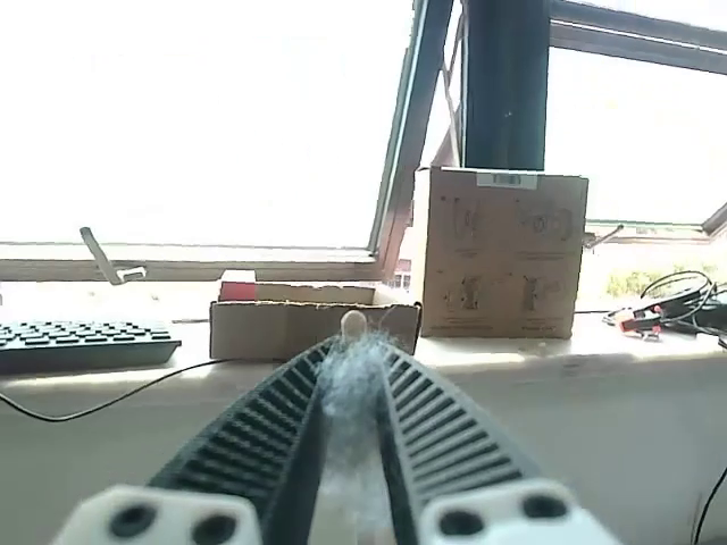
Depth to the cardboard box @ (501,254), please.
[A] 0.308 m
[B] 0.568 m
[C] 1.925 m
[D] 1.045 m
[B] 0.568 m

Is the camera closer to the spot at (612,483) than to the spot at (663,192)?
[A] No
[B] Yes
[B] Yes

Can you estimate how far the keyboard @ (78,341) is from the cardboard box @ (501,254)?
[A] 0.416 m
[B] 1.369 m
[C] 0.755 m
[A] 0.416 m

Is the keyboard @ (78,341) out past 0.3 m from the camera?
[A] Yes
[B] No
[A] Yes

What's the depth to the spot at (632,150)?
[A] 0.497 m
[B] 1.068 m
[B] 1.068 m

